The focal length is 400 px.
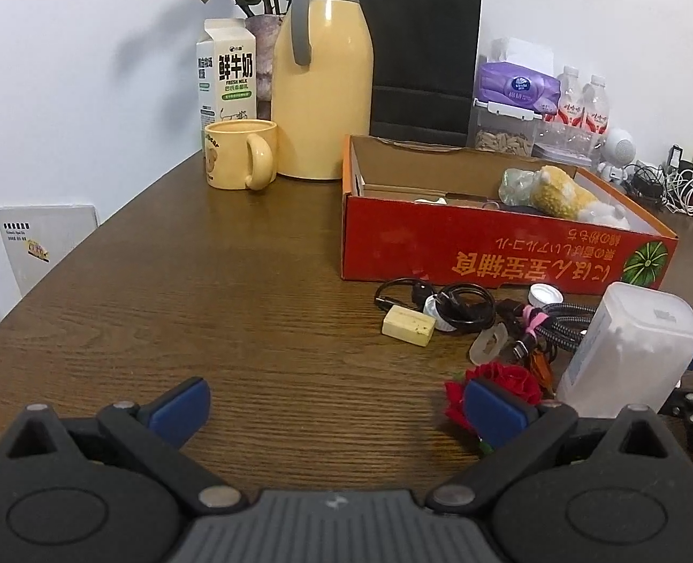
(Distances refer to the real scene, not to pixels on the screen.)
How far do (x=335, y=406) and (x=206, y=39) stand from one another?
0.553m

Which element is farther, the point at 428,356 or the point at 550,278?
the point at 550,278

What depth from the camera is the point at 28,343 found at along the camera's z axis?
221mm

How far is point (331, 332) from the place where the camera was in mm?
262

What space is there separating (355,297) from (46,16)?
38.36 inches

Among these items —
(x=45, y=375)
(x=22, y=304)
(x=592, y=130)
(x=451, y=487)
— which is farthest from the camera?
(x=592, y=130)

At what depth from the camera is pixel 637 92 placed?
24.37 inches

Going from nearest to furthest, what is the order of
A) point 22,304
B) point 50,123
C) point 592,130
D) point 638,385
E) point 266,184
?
point 638,385 < point 22,304 < point 266,184 < point 592,130 < point 50,123

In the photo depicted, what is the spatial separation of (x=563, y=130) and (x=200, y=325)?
28.28 inches

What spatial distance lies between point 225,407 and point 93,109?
839 millimetres

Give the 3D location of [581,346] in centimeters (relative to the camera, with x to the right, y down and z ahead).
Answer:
(13.0, 3.6, 19.2)

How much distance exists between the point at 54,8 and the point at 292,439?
101.9 centimetres

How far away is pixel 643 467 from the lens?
56 mm

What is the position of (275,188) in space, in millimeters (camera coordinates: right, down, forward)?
(-89, -117, 490)

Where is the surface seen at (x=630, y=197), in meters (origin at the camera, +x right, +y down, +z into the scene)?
(0.591, -0.175, 0.667)

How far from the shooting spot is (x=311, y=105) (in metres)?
0.469

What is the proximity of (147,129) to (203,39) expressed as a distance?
31.4cm

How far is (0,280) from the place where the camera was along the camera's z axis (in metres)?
0.959

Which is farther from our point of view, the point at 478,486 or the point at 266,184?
the point at 266,184

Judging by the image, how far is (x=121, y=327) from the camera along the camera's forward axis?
0.249 metres

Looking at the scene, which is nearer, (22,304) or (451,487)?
(451,487)

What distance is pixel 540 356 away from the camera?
0.230 meters

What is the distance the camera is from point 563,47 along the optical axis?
23.61 inches
